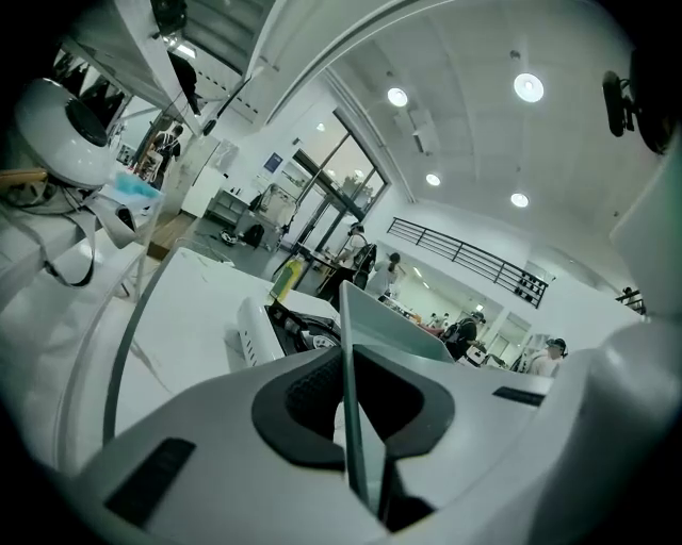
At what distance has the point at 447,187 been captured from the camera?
489.9cm

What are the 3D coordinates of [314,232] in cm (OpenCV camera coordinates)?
(-87.7, -119.7, 500.7)

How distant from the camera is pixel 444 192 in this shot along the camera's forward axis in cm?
513.1

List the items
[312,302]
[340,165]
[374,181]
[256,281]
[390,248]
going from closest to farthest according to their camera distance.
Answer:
1. [256,281]
2. [312,302]
3. [340,165]
4. [374,181]
5. [390,248]

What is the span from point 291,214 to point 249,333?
4.334 metres

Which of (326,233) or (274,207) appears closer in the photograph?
(274,207)

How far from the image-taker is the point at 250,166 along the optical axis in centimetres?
299.6

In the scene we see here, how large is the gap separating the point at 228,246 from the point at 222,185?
159.0 centimetres

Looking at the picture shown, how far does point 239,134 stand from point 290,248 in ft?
10.330

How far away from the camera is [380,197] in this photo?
5.940 meters

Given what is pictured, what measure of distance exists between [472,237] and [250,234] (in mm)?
6730

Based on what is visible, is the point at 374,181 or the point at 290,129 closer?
the point at 290,129

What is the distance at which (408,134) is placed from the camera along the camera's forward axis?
150.13 inches

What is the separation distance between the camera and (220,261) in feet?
6.224

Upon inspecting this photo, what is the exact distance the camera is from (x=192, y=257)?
389 millimetres

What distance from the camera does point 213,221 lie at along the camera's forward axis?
9.436ft

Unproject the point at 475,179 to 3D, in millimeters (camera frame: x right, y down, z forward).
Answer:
(4212, -2875, 3811)

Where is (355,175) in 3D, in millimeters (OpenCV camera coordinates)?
(443, -3260, 5031)

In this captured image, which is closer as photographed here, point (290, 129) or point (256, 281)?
point (256, 281)

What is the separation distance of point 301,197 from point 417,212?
16.023 ft

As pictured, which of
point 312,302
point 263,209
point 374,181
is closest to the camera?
point 312,302

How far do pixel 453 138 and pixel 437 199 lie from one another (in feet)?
9.224

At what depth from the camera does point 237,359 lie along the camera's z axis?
238 mm
